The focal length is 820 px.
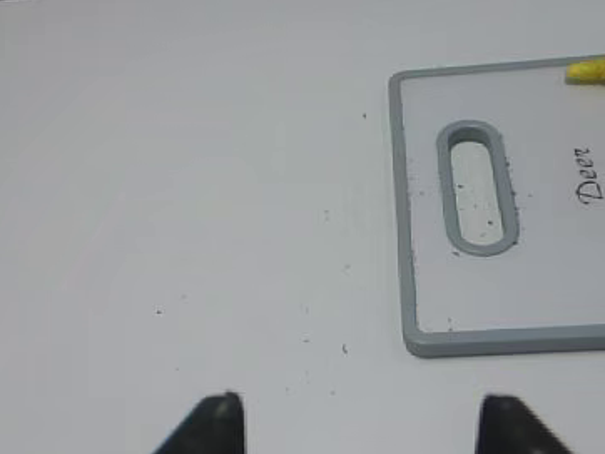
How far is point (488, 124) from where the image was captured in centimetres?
50.4

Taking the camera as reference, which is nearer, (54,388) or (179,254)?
(54,388)

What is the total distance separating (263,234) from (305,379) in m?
0.103

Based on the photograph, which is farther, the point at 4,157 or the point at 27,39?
the point at 27,39

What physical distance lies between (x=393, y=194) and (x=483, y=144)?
66 mm

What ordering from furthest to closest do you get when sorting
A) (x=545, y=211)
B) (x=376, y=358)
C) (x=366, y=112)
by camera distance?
(x=366, y=112), (x=545, y=211), (x=376, y=358)

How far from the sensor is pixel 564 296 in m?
0.409

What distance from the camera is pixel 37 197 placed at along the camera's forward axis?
52.1 cm

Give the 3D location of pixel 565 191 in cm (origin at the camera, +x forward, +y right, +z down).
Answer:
(45.7, 14.8, -2.0)

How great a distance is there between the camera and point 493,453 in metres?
0.103

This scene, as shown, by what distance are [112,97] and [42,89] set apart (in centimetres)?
5.6

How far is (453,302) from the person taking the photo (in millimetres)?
415

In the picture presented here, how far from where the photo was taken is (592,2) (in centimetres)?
58.8

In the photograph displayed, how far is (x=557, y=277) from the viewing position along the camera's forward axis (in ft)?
1.369

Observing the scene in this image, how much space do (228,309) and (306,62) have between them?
21.8cm

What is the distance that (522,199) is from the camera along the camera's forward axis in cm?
45.8

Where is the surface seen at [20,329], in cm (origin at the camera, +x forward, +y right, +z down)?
(45.0, -15.1, 5.5)

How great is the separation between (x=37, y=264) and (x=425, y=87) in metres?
0.264

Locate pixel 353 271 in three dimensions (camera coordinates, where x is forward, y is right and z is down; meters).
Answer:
(0.446, 0.028, 0.024)

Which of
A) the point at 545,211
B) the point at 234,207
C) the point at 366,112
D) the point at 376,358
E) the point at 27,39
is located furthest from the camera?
the point at 27,39

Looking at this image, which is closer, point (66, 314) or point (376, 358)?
point (376, 358)

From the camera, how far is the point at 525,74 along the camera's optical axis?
0.533 m

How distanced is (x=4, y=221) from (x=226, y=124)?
15.0 cm
